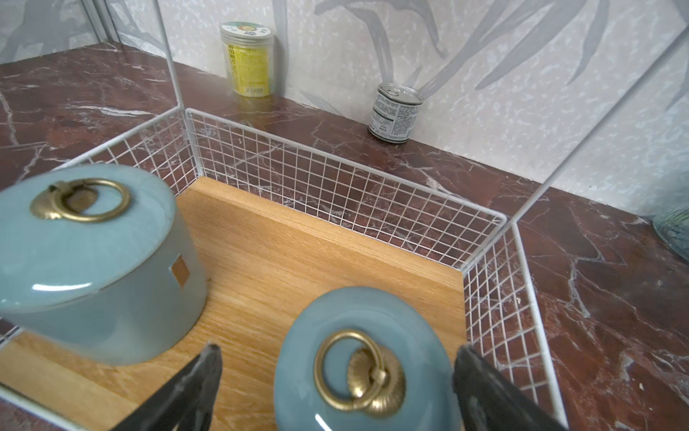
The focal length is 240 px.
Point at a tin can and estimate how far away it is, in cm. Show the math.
Pixel: (398, 102)
Edges: (383, 140), (403, 86)
Size in the image = √((403 - 383)² + (140 - 86)²) = 58 px
True size ≈ 9.0 cm
Distance from the camera = focal length · true size / size in the image = 240 · 9.0 / 58 = 37.2 cm
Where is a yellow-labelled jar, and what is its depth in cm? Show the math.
Pixel: (247, 39)
Edges: (225, 59), (272, 59)
Size in the image = 272 - 225 = 47 px
True size ≈ 7.6 cm
Distance from the camera = focal length · true size / size in the image = 240 · 7.6 / 47 = 38.8 cm
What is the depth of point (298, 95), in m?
0.474
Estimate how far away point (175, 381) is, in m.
0.074
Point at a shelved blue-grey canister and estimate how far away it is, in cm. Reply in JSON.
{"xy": [364, 370], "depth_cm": 8.7}
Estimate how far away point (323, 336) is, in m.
0.098
